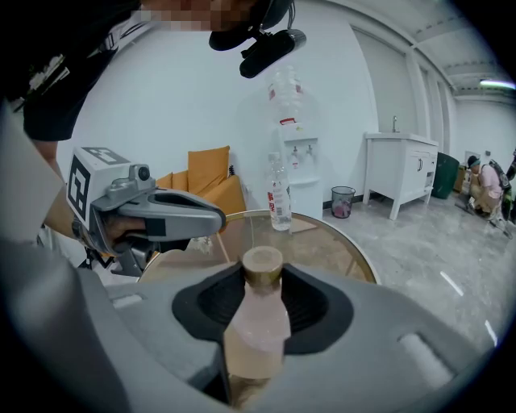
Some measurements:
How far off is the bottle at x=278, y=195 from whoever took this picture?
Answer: 33.3 cm
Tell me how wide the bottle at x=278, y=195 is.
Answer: 5.9 cm
